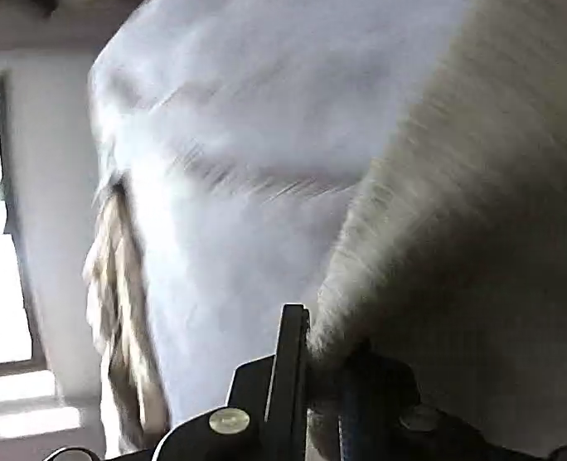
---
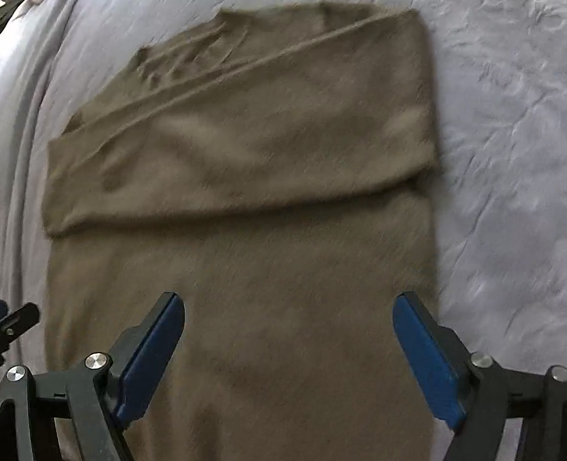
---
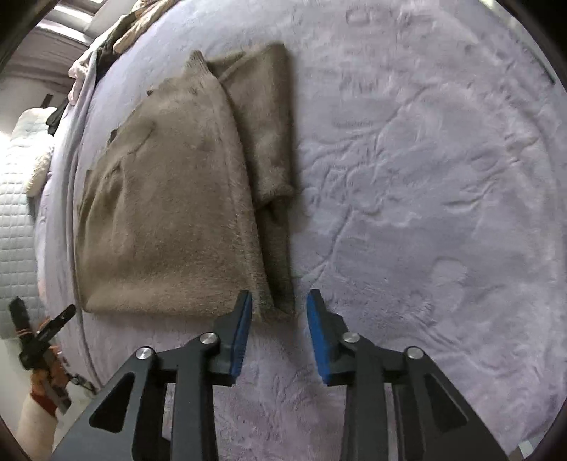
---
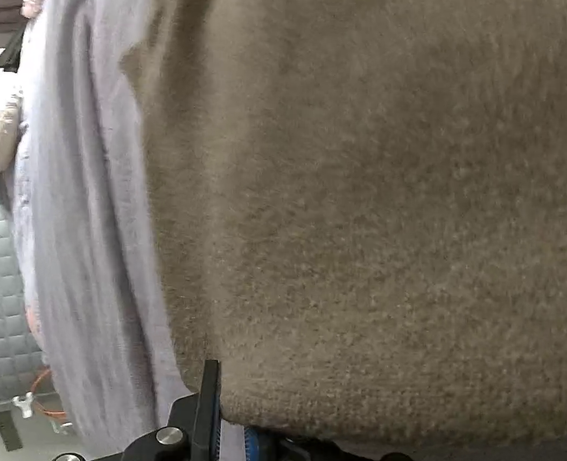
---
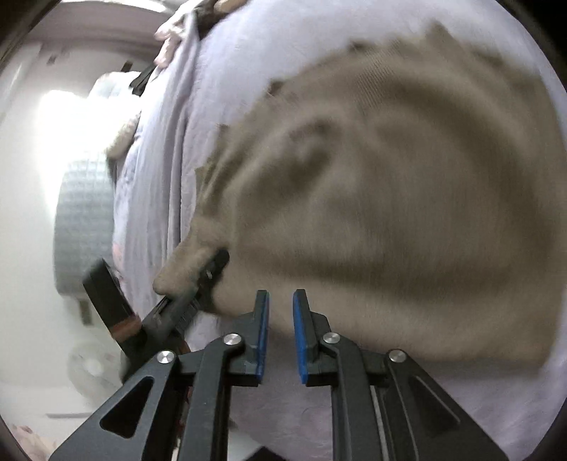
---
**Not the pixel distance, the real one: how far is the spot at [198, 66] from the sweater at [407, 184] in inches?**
23.7

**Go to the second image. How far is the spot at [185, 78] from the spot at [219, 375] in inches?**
10.4

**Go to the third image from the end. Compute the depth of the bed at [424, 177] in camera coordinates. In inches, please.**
3.7

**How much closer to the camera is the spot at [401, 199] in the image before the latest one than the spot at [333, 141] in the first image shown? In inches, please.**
6.1

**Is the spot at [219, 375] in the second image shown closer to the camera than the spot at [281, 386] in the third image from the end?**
No

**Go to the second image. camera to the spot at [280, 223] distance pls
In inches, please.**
8.5

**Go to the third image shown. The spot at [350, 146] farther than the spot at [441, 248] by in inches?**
1.1

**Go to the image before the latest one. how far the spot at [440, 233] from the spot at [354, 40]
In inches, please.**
2.1

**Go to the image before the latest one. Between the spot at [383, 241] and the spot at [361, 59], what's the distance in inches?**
1.8

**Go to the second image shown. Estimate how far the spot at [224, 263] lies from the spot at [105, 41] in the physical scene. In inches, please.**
15.8

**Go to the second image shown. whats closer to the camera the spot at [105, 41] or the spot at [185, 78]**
spot at [185, 78]

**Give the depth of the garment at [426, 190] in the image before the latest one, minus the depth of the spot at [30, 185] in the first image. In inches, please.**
-65.7

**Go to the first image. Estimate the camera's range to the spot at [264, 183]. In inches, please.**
11.2

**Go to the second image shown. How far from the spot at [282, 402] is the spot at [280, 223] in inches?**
4.8

